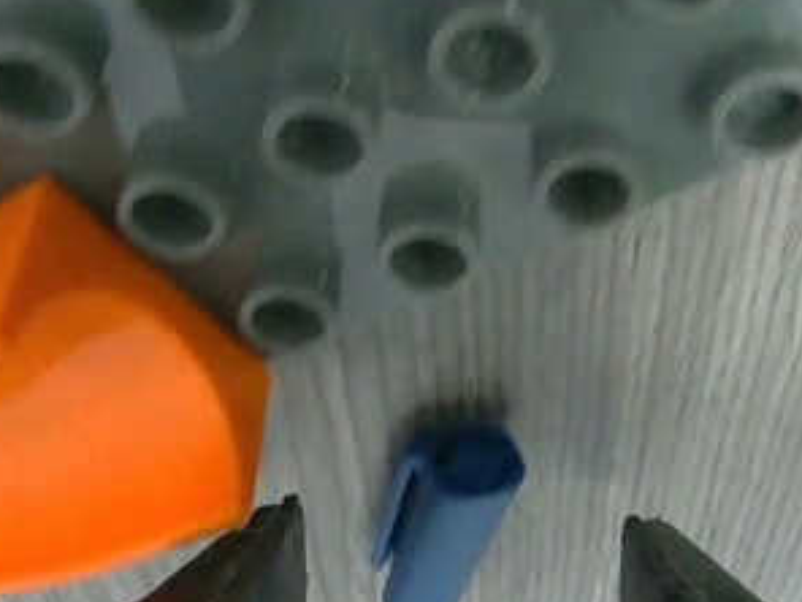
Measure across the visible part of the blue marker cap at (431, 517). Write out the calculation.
True size ≈ 1.4 cm
Edge pixels: (392, 497), (488, 546)
Apparent size = √((488 − 392)² + (546 − 497)²) = 108 px
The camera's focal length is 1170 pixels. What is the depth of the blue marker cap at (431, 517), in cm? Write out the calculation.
Depth = focal length × true size ÷ apparent size = 1170 × 1.4 ÷ 108 = 15.2 cm
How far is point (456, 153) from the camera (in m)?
0.10
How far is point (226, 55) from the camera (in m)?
0.10
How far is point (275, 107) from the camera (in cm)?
9.5
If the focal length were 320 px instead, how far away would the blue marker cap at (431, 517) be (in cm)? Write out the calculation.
Depth = focal length × true size ÷ apparent size = 320 × 1.4 ÷ 108 = 4.1 cm
